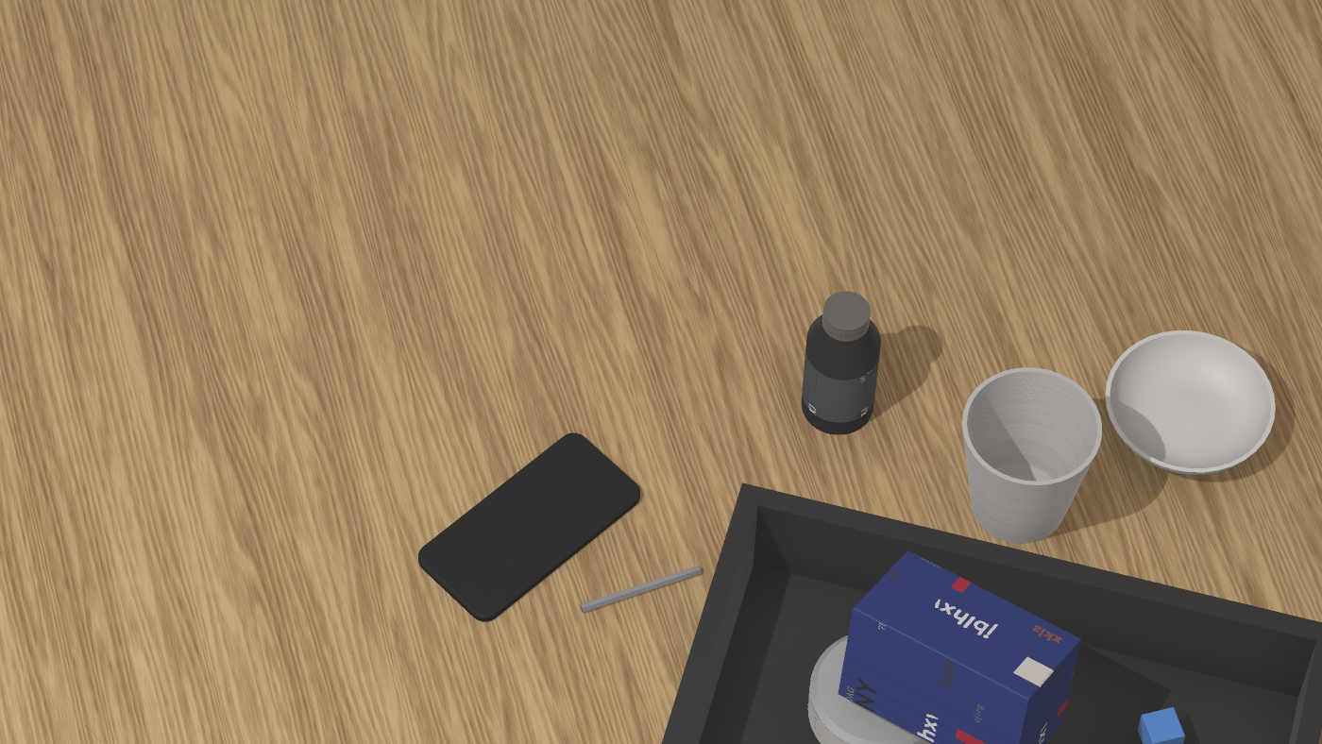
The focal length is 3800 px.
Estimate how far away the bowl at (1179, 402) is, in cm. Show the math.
True size ≈ 11.0 cm
Opposite edges: (1106, 402), (1274, 402)
Size in the image = 1274 - 1106 = 168 px
Distance from the camera = focal length × true size / size in the image = 3800 × 11.0 / 168 = 248.8 cm
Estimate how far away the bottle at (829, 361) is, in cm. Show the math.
True size ≈ 4.7 cm
Opposite edges: (804, 359), (877, 366)
Size in the image = √((877 - 804)² + (366 - 359)²) = 73 px
Distance from the camera = focal length × true size / size in the image = 3800 × 4.7 / 73 = 244.7 cm
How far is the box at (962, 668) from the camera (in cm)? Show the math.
True size ≈ 14.7 cm
Opposite edges: (852, 612), (1063, 720)
Size in the image = √((1063 - 852)² + (720 - 612)²) = 237 px
Distance from the camera = focal length × true size / size in the image = 3800 × 14.7 / 237 = 235.7 cm
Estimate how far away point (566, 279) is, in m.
2.555
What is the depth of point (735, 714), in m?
2.371
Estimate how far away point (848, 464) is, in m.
2.478
